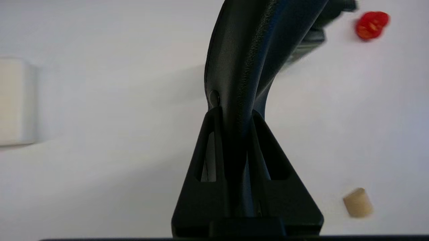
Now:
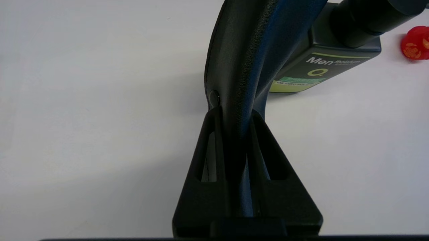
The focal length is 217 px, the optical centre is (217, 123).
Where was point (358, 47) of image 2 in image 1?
[307, 40]
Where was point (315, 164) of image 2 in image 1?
[292, 132]
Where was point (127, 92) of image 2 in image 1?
[138, 90]
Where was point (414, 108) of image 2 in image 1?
[369, 80]
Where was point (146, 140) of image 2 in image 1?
[158, 126]
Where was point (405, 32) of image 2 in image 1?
[358, 17]
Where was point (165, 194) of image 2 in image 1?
[177, 166]
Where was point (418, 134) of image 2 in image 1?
[373, 100]
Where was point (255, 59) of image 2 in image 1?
on the gripper
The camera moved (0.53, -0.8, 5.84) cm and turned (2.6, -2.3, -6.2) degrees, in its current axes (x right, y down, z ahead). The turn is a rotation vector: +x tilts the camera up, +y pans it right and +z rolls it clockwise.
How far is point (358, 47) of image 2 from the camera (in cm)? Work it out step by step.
Same point in image 1: (307, 40)
Lens distortion: small
With the camera's turn undone = (307, 40) rotated by (-2.6, 2.3, 6.2) degrees = (324, 60)
Parallax in x = 324 - 358 = -34 px
Pixels from centre = 324 - 217 = 107 px
Depth = (focal length * move right - pixels from centre * move ahead) / parallax = (217 * 0.53 - 107 * 5.84) / (-34) = (115.01 - 624.88) / (-34) = -509.87 / (-34) = 15.0 cm
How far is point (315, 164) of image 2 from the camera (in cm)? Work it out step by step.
Same point in image 1: (292, 132)
Lens distortion: small
With the camera's turn undone = (292, 132) rotated by (-2.6, 2.3, 6.2) degrees = (300, 151)
Parallax in x = 300 - 315 = -15 px
Pixels from centre = 300 - 217 = 83 px
Depth = (focal length * move right - pixels from centre * move ahead) / parallax = (217 * 0.53 - 83 * 5.84) / (-15) = (115.01 - 484.72) / (-15) = -369.71 / (-15) = 24.6 cm
